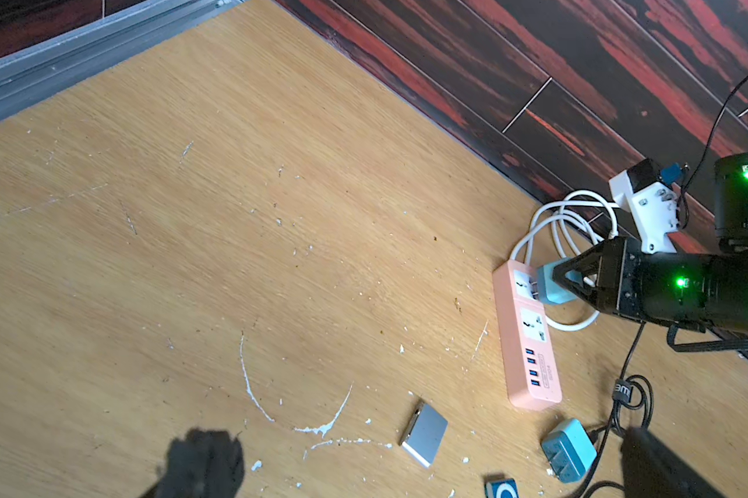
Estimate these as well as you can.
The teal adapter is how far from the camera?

38.2 centimetres

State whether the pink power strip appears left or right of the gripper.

right

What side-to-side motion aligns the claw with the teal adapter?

right: 14.4 centimetres

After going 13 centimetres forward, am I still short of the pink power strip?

yep

